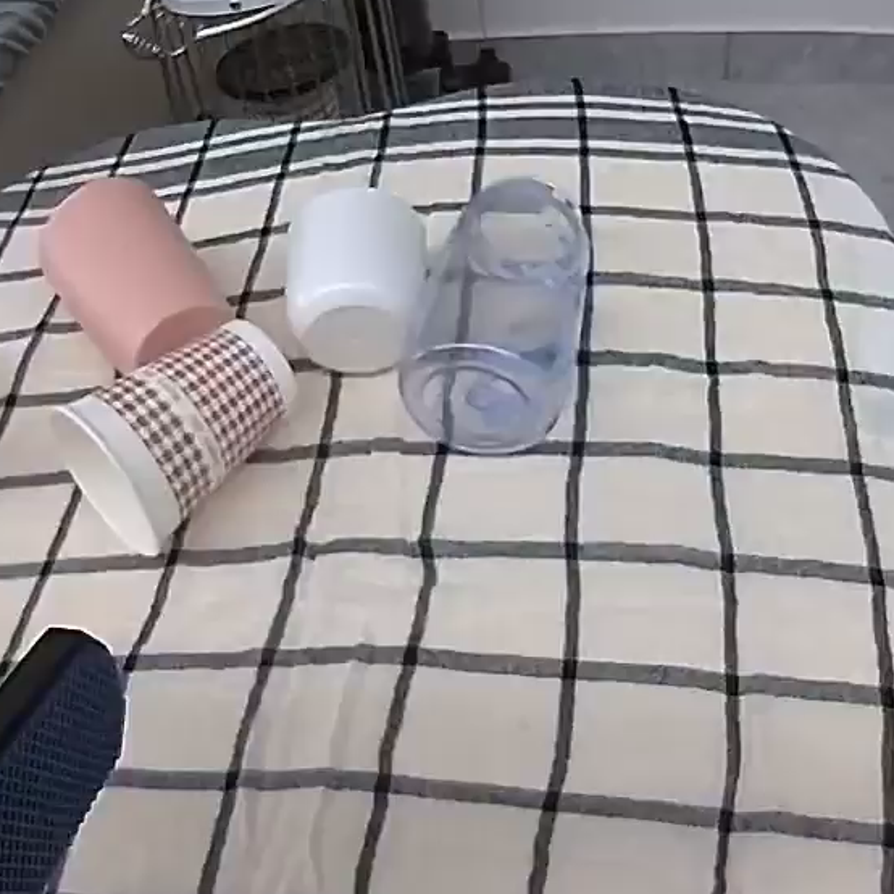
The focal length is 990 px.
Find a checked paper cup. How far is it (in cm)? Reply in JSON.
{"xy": [183, 430], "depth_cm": 38.1}
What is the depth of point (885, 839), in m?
0.29
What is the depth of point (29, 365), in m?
0.49
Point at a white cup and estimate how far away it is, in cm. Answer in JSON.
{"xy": [355, 276], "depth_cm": 42.8}
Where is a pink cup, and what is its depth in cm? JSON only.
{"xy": [134, 268], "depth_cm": 44.2}
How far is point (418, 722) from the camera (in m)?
0.34
